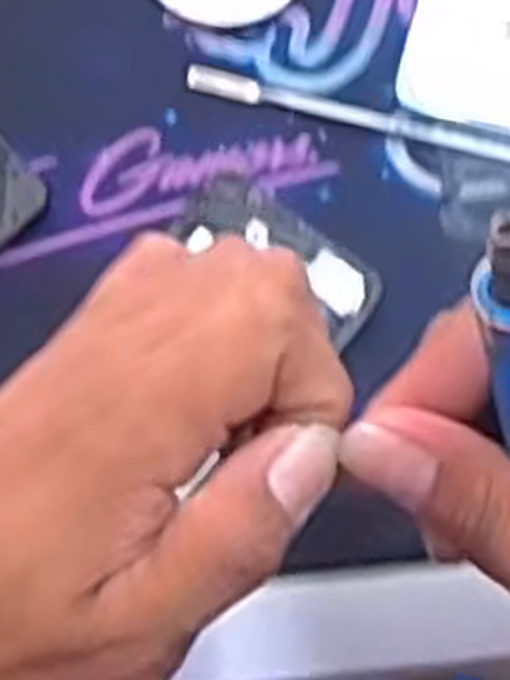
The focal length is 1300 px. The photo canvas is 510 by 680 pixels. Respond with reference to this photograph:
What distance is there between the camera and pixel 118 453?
283 mm

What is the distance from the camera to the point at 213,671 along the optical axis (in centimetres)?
43.6

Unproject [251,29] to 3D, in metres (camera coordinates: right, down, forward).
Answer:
(-0.002, -0.117, 0.484)

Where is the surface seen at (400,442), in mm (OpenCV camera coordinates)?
(33, 23, 294)

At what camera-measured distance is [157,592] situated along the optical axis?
28.5cm

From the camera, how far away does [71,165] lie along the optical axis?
1.562 ft

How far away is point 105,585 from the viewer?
28.7cm

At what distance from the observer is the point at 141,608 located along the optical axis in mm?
286

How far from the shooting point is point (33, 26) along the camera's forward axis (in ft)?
1.614

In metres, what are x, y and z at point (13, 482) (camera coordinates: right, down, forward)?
(-0.054, 0.031, 0.300)

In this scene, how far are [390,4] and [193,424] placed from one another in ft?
0.821

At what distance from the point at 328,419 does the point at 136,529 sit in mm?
48

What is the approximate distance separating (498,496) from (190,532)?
0.067 metres

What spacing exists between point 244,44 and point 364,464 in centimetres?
23.5

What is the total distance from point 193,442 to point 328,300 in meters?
0.166

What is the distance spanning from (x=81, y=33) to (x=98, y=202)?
0.227 feet

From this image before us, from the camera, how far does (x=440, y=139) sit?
46.7cm

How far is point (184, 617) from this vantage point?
11.24 inches
